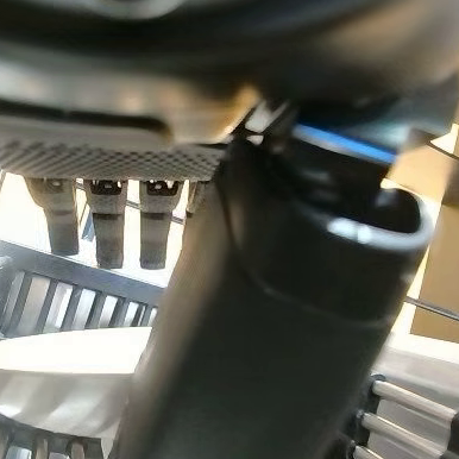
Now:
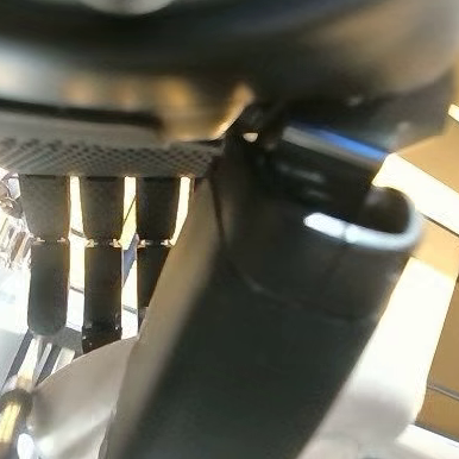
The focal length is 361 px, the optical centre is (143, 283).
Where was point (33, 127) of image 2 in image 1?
on the gripper
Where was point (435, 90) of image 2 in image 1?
on the gripper
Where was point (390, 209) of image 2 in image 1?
on the gripper
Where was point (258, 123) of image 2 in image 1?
on the gripper
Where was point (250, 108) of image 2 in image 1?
on the gripper
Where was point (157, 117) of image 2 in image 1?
on the gripper
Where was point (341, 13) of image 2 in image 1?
on the gripper
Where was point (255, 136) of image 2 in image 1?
on the gripper
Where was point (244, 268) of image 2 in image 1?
on the gripper
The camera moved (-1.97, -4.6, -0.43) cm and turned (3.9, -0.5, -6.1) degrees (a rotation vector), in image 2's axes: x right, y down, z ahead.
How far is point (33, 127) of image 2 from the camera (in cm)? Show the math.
Match in image 1: it moves with the camera, so can't triangulate
Depth: about 6.5 cm
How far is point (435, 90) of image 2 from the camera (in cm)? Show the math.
Match in image 1: it moves with the camera, so can't triangulate
Depth: about 5.2 cm
